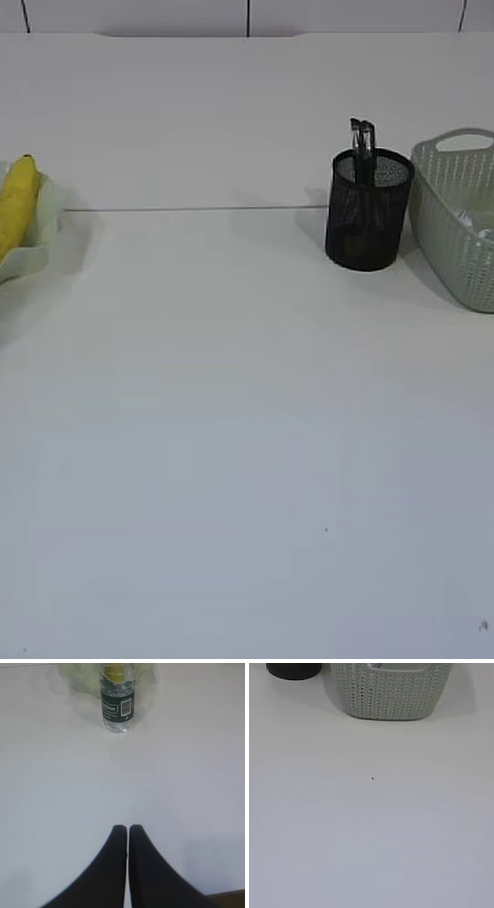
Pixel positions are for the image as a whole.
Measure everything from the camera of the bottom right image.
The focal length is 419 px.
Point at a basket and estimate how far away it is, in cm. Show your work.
Location: (389, 688)
Endpoints: (335, 687), (444, 687)
Span in the image = 444 − 335 = 109 px
Actual span ≈ 13.5 cm
Depth = focal length × actual span / span in the image = 419 × 13.5 / 109 = 51.9 cm
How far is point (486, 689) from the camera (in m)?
0.601
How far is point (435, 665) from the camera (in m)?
0.477
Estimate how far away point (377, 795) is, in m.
0.459
